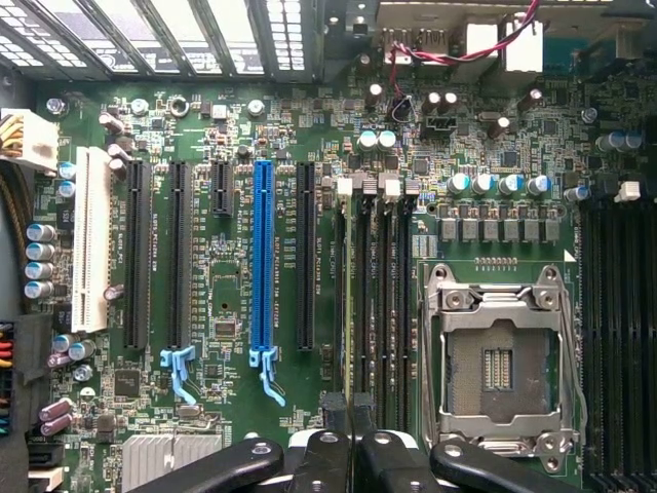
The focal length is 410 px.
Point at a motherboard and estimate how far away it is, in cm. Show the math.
Position in the image: (265, 251)
Endpoints: (30, 284), (581, 277)
Size in pixels = sqrt((581 - 30)**2 + (284 - 277)**2) = 551 px
Real size ~ 27.4 cm
Depth = focal length * real size / size in pixels = 410 * 27.4 / 551 = 20.4 cm
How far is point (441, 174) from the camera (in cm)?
20.6
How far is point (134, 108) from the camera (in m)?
0.204
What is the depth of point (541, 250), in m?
0.206
